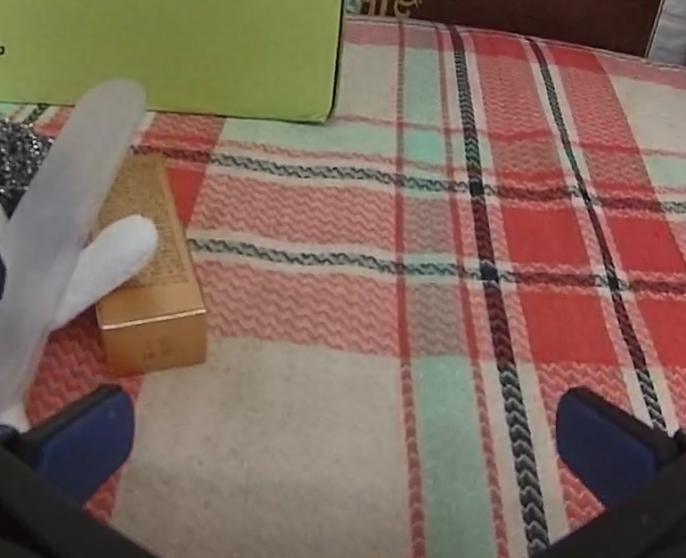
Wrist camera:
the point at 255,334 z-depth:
21 cm
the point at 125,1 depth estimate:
25 cm
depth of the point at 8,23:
26 cm
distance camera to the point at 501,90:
33 cm
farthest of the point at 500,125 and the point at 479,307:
The point at 500,125
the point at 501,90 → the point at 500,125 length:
3 cm
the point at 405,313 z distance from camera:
22 cm
